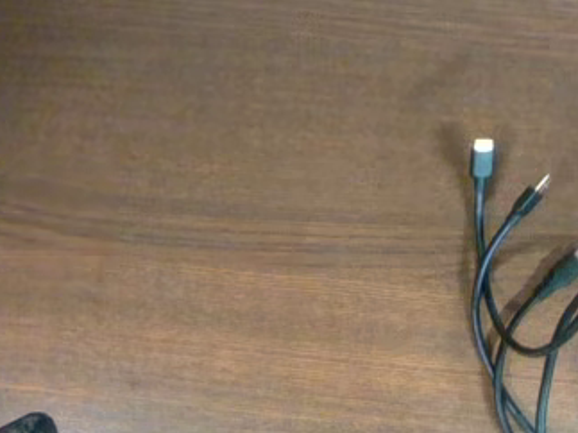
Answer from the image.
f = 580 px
Measured from the camera, the surface at [557, 276] is 378 millimeters away.
From the lens, the surface at [56, 79] is about 465 millimeters away.
Seen from the camera, of the surface at [530, 195] and the surface at [127, 83] the further one is the surface at [127, 83].
The surface at [290, 314] lies at roughly 400 millimeters from the camera.
A string stretched from the surface at [56, 79] to the surface at [557, 276] would measure 395 millimeters.
